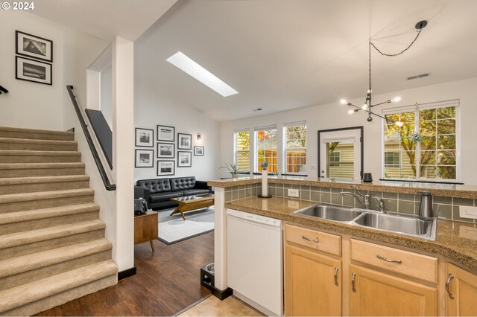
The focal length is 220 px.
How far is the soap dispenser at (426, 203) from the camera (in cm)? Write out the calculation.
Edges: (426, 191), (426, 218)
Real size ≈ 19.0 cm
Size in the image = 218 − 191 = 27 px
Distance from the camera = focal length × real size / size in the image = 220 × 19.0 / 27 = 154.8 cm
